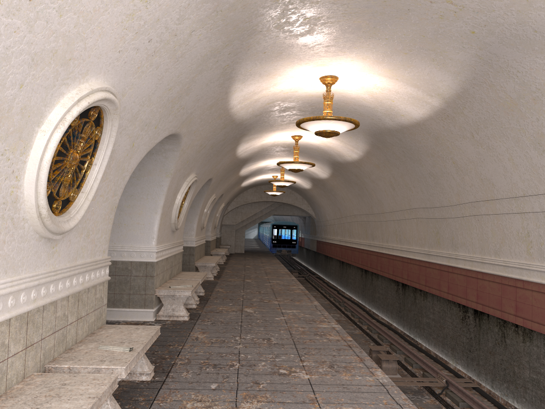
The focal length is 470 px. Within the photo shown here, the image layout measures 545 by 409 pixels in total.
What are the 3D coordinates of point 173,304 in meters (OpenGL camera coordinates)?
(-1.67, -1.70, -8.00)

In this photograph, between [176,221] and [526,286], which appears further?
[176,221]

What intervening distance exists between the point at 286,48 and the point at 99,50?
126 inches

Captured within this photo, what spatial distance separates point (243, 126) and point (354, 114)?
7.28 ft

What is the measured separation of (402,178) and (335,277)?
38.7ft

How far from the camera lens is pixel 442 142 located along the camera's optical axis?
807 centimetres

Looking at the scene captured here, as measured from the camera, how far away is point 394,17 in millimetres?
5264

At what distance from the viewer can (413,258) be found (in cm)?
1141

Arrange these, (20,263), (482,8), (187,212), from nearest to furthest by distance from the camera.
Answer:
1. (20,263)
2. (482,8)
3. (187,212)

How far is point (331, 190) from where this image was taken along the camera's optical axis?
18.7m

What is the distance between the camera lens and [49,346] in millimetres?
3673

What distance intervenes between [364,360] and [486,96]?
3716 mm

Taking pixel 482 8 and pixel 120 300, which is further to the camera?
pixel 120 300

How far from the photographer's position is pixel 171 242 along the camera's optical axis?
372 inches

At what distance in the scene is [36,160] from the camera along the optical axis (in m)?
2.99

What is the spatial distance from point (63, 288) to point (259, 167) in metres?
14.2

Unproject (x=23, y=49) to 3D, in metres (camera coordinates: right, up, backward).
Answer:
(-1.30, 0.81, -2.46)

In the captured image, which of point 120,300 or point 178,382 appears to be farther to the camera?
point 120,300

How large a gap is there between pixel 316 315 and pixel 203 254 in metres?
8.51

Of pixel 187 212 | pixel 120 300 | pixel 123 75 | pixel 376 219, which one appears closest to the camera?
pixel 123 75

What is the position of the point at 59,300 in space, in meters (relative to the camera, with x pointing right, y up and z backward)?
(-1.74, -0.78, -3.85)

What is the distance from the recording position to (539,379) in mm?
6623

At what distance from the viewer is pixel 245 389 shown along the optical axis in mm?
4691
